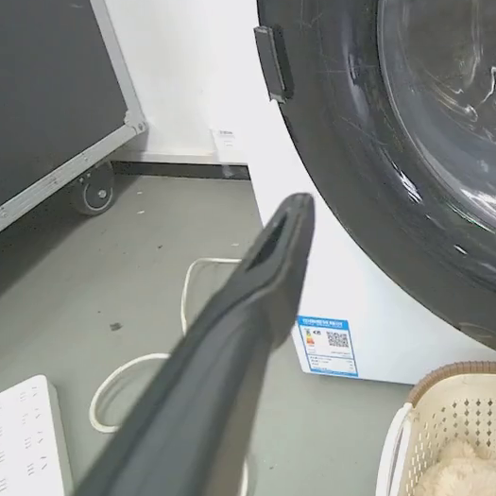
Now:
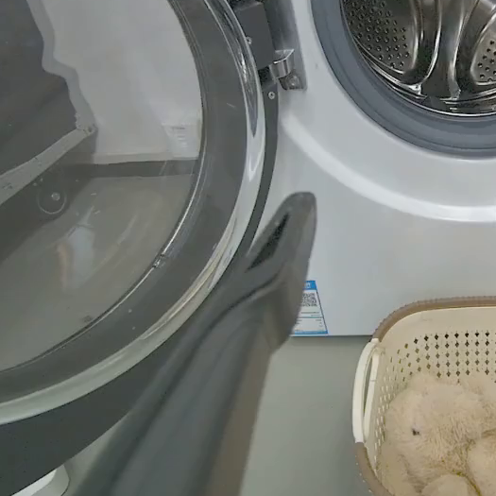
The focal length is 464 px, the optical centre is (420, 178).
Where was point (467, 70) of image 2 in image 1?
out of view
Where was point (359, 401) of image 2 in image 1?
[383, 487]
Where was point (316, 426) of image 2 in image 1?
[336, 482]
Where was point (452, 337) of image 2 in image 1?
out of view
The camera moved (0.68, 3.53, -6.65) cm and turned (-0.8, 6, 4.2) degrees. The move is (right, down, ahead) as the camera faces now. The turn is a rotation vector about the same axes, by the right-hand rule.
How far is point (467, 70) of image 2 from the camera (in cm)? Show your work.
Same point in image 1: out of view, so can't triangulate
Estimated depth ≈ 85.6 cm
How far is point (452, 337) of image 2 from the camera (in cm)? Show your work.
Same point in image 1: out of view, so can't triangulate
Estimated depth ≈ 57.5 cm
